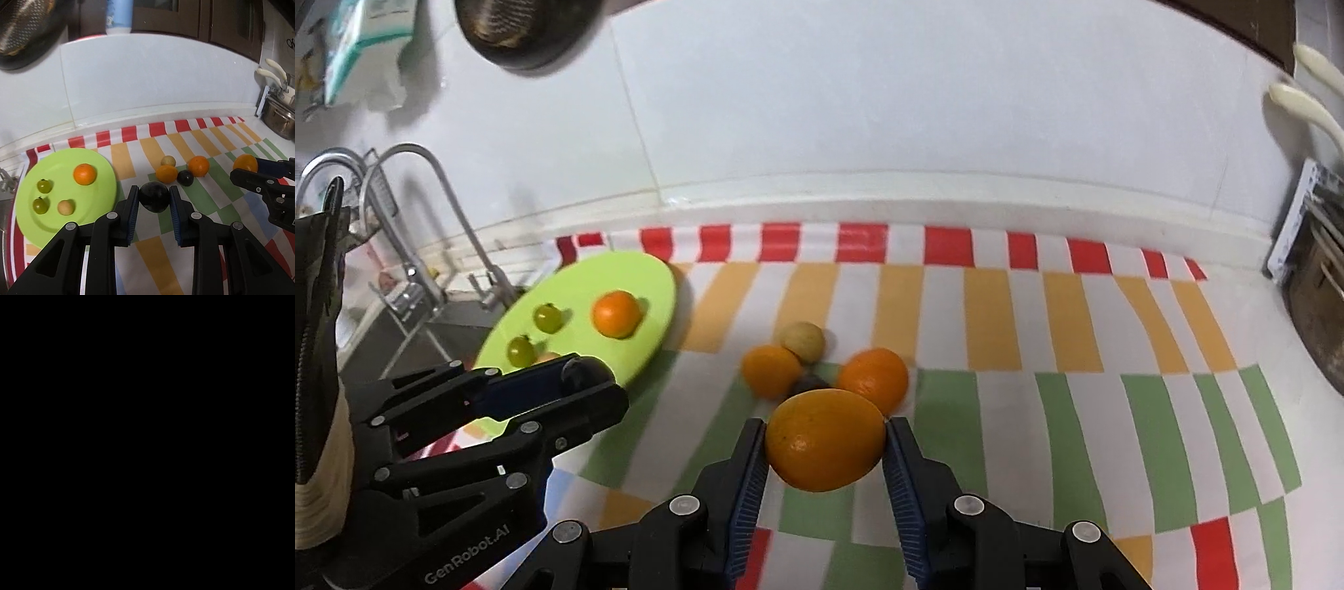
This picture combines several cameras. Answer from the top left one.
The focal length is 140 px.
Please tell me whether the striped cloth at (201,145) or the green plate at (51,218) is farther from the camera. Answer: The striped cloth.
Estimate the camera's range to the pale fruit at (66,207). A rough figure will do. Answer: Approximately 7 inches.
